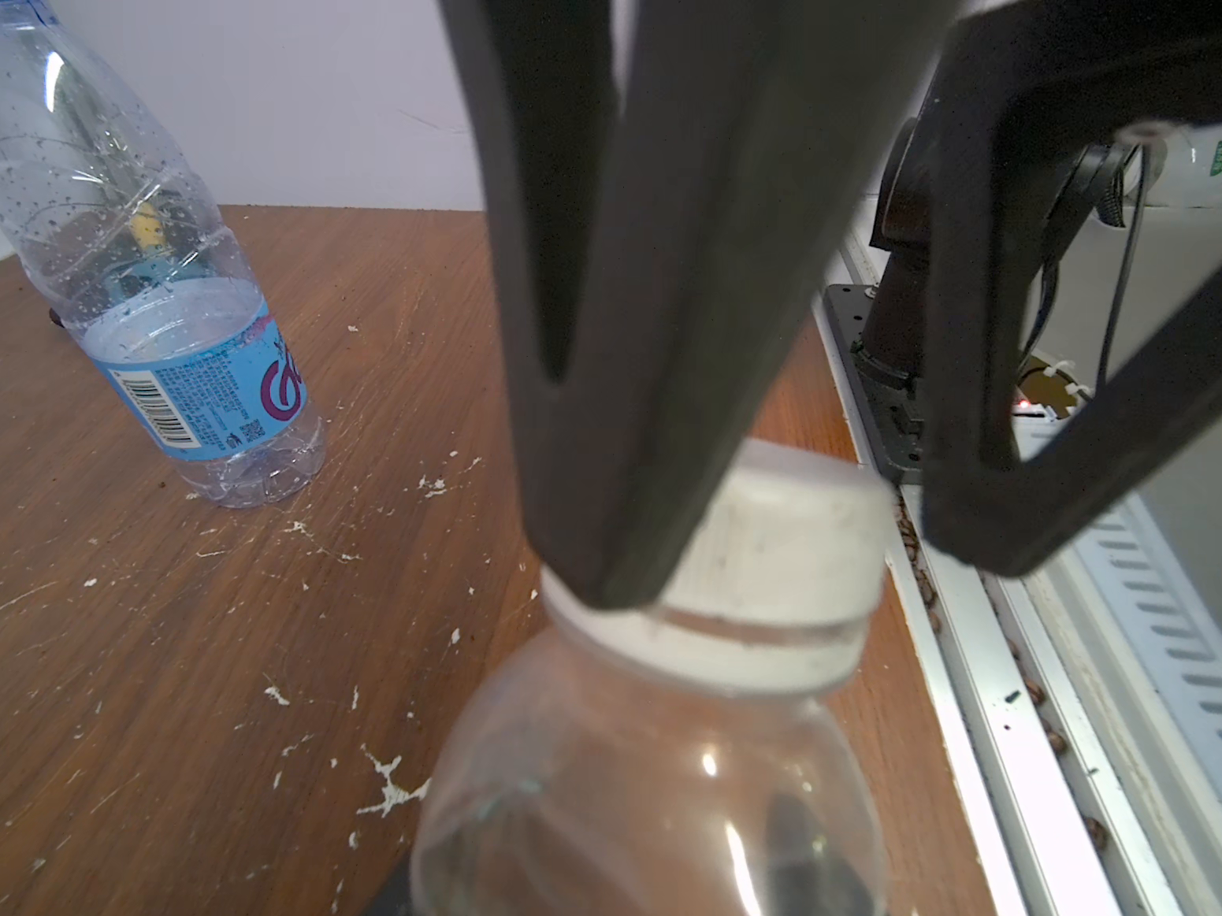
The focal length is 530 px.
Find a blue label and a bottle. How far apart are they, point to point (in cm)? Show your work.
Blue label: at (221, 398), depth ≈ 23.0 cm
Bottle: at (105, 211), depth ≈ 18.3 cm
Gap across the image ≈ 5.1 cm
Depth gap = 23.0 − 18.3 = 4.7 cm
Straight-line distance = √(gap across the image² + depth gap²) = √(5.1² + 4.7²) = 6.9 cm
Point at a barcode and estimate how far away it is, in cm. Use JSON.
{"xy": [137, 382], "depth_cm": 21.4}
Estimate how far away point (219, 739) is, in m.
0.201
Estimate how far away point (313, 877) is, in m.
0.171
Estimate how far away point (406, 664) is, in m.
0.219
